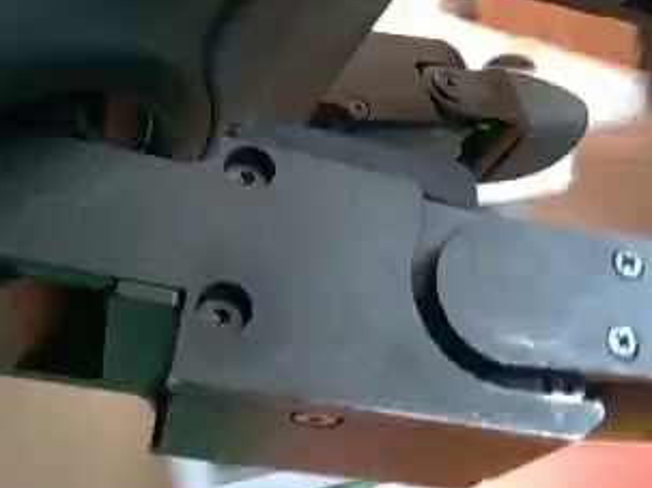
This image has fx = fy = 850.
Input: Give the depth of the spot at [326, 254] relative to the camera. Measure in millimetres. Leave out the unit.
Output: 71
Input: From the camera, how far is the spot at [119, 241] (millimetres)? Leave out the unit.
Output: 66
Input: What is the distance between the camera and the spot at [35, 224] (millimetres)? Leave out the unit.
Output: 65
Input: What's the camera's distance to the spot at [106, 1] (millimetres)? Leave out the unit.
Output: 60
Input: Need the farther of the spot at [627, 91] and the spot at [153, 192] from the camera.
Output: spot at [627, 91]
Input: what depth is the spot at [151, 37] at
Measure in millimetres. Leave out the unit.
Output: 65
